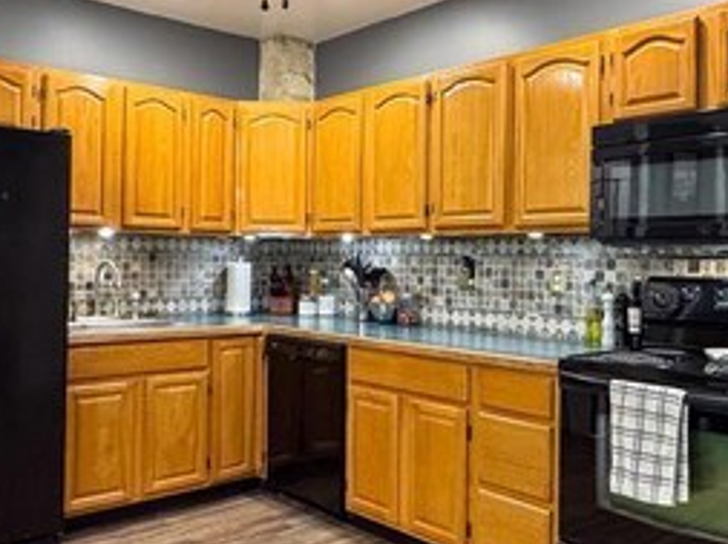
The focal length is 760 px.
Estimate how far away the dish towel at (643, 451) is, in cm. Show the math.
Edges: (648, 383), (648, 506)
Real span ≈ 38.2 cm
Span in the image = 506 − 383 = 123 px
Depth = focal length × real span ÷ span in the image = 760 × 38.2 ÷ 123 = 236.0 cm
